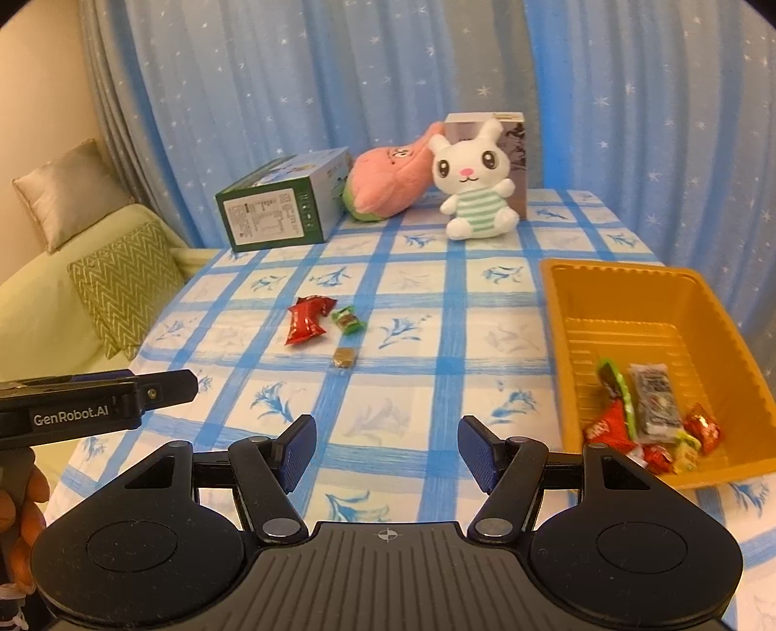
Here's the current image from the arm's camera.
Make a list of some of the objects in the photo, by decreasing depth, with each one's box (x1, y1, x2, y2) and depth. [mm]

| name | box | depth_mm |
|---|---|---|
| green patterned pillow | [68, 221, 184, 360] | 1018 |
| pink plush toy | [342, 122, 444, 221] | 603 |
| green cardboard box | [215, 148, 353, 252] | 592 |
| white cardboard box | [445, 112, 527, 219] | 529 |
| white rabbit plush toy | [428, 118, 519, 240] | 499 |
| red snack packet | [296, 295, 337, 316] | 471 |
| green candy wrapper | [331, 305, 365, 335] | 439 |
| red snack packet | [285, 300, 326, 345] | 423 |
| clear plastic snack packet | [332, 347, 358, 368] | 390 |
| green candy wrapper | [597, 359, 637, 442] | 279 |
| clear plastic snack packet | [629, 364, 683, 444] | 243 |
| red snack packet | [584, 399, 636, 454] | 234 |
| red snack packet | [643, 445, 673, 475] | 220 |
| yellow candy wrapper | [673, 441, 699, 474] | 216 |

